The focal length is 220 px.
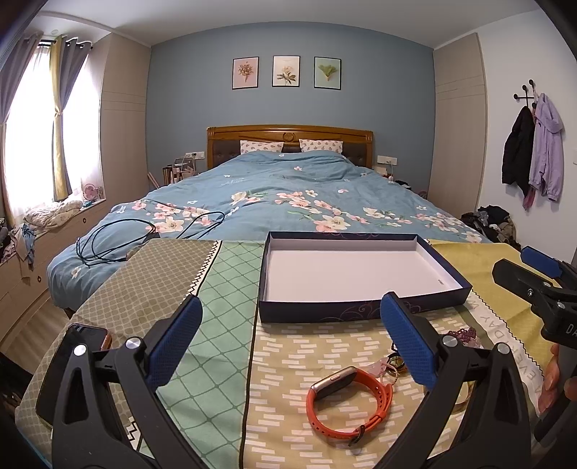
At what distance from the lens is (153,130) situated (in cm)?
220.3

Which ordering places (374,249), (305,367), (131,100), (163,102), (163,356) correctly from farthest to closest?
(163,102) > (131,100) > (374,249) > (305,367) > (163,356)

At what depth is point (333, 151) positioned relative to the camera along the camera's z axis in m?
2.034

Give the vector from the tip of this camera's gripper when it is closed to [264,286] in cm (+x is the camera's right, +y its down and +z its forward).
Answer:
(-3.3, 3.3, 14.2)

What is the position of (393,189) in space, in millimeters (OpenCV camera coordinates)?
(663, -274, 1310)

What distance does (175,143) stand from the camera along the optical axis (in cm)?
228.7

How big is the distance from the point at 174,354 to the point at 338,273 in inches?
11.33

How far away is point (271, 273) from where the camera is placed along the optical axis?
329mm

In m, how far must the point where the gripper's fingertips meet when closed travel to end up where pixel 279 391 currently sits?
0.106

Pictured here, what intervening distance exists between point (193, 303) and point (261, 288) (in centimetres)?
16.3

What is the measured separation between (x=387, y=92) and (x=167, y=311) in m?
2.760

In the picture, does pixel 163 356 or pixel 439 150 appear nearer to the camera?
pixel 163 356

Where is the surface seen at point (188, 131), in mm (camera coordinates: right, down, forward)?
(-1205, -1196, 2229)

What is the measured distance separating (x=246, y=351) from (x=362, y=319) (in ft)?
0.451

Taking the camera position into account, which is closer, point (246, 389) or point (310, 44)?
point (246, 389)

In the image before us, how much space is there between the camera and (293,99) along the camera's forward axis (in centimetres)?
209.6

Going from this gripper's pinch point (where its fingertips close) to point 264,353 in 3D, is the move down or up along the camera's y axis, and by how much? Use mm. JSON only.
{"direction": "down", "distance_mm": 85}

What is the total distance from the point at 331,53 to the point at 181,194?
2.211 metres

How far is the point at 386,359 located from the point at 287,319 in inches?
4.63

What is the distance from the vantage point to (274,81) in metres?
2.013

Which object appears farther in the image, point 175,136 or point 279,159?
point 175,136

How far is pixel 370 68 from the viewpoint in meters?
1.896

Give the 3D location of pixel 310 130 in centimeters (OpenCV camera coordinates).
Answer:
(20.5, -107.6, 216.7)

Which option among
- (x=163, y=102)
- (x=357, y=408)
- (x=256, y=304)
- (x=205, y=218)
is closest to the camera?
(x=357, y=408)

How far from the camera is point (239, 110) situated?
2149mm

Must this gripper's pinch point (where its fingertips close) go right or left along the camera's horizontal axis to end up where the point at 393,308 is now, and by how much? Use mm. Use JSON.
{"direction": "right", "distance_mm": 48}

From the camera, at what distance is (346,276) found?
1.069 feet
